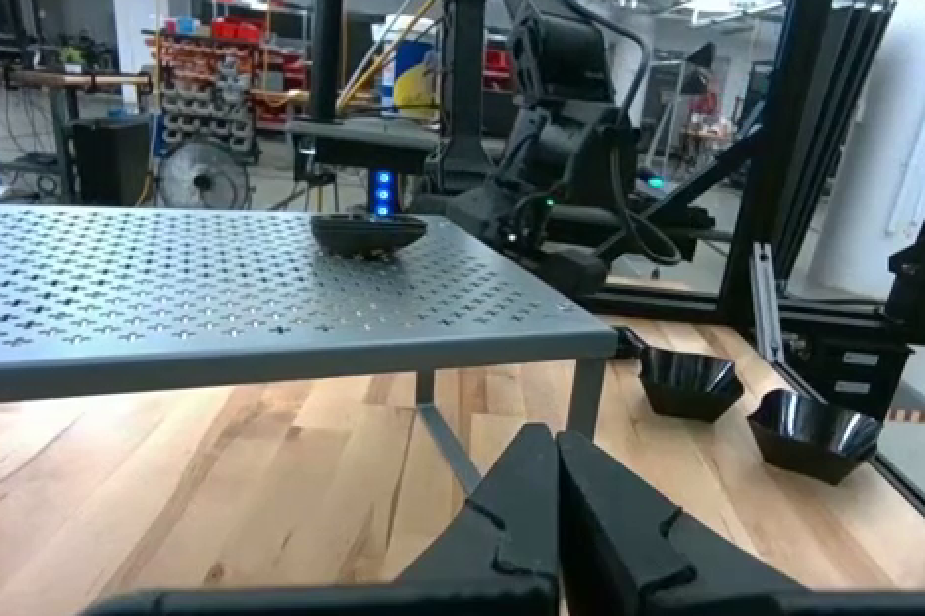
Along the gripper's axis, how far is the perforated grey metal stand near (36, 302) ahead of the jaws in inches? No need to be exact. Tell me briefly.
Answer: 5 inches more.
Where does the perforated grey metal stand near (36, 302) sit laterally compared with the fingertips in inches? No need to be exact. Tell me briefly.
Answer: Maybe 7 inches to the left.
